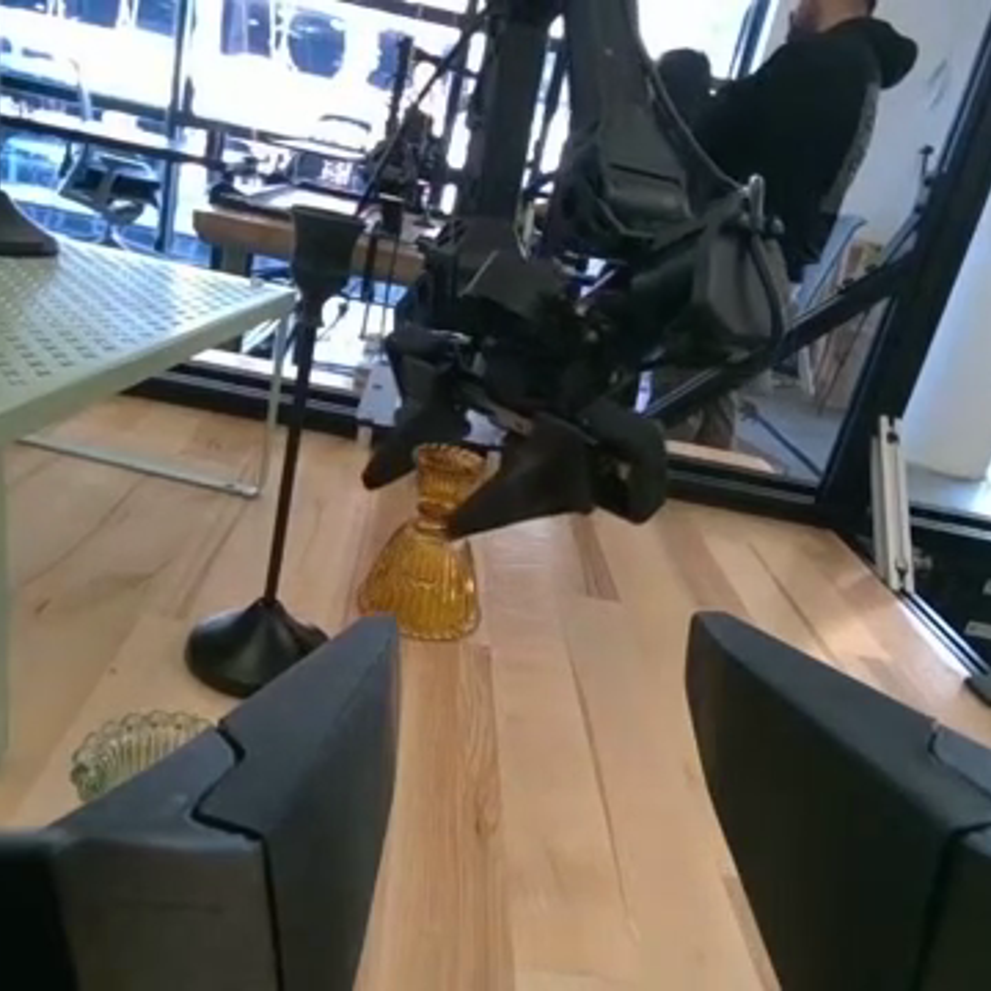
gripper lateral delta to the tall black holder seen at (251, 642) = 0.115 meters to the left.
fingertip plane to the tall black holder seen at (251, 642) = 0.282 meters.
